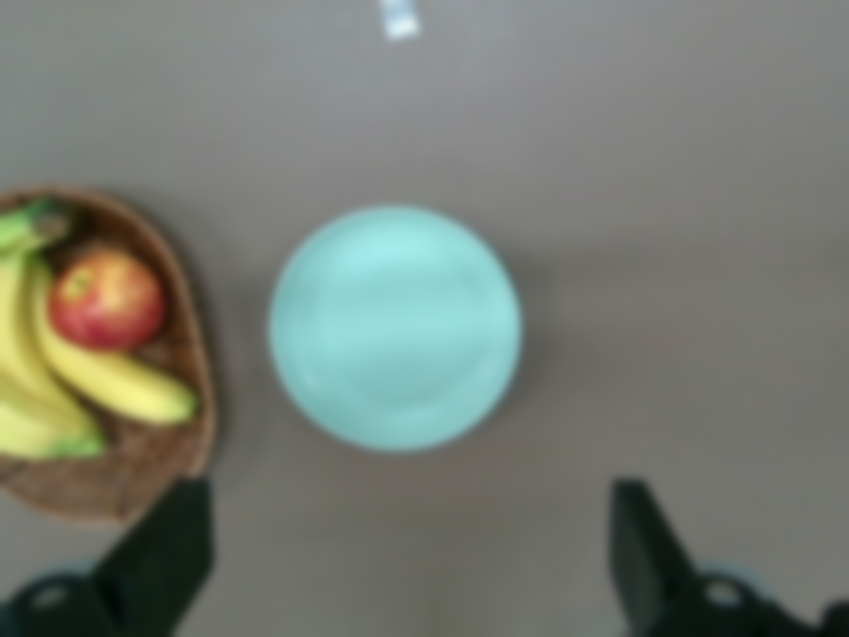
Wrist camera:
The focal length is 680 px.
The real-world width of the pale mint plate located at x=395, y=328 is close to 198 mm.
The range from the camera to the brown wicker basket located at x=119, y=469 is 564 mm.
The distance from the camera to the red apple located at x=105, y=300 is 476 mm.
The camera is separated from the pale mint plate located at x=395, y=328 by 553 mm.
